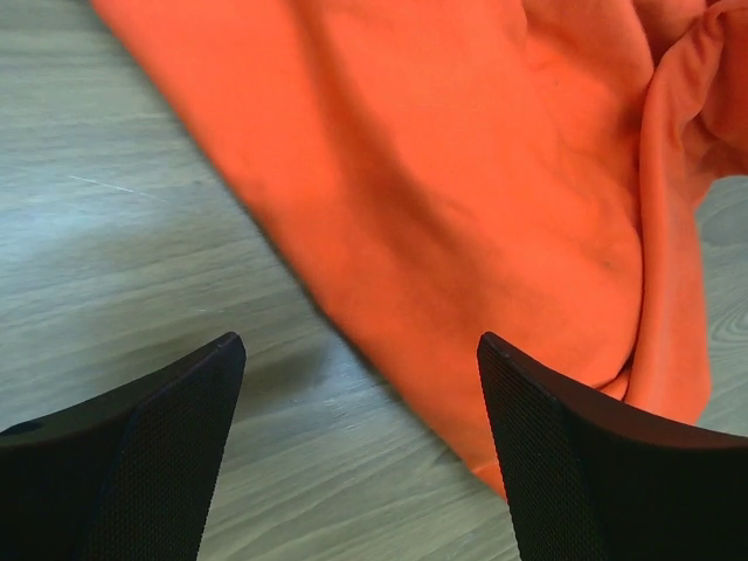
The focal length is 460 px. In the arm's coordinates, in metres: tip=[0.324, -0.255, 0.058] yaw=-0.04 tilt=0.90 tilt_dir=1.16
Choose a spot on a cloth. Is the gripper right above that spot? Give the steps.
Cloth: pixel (465, 168)
Where the gripper would land: (317, 325)
Error right in the picture ~ 0.049 m
Error up in the picture ~ 0.062 m
Picture right, in the arm's axes = (cos(yaw), sin(yaw)) = (cos(-0.04), sin(-0.04)) = (0.999, -0.040)
Picture up, in the arm's axes = (-sin(yaw), cos(yaw)) = (0.040, 0.999)
Move = error right * picture right + error up * picture up = 0.049 * (0.999, -0.040) + 0.062 * (0.040, 0.999) = (0.051, 0.060) m
New position = tip + move = (0.324, -0.255) + (0.051, 0.060) = (0.375, -0.195) m
Distance to move = sqrt(0.051**2 + 0.060**2) = 0.079 m
Lined up (within 0.02 m)? 0.079 >= 0.02, so no
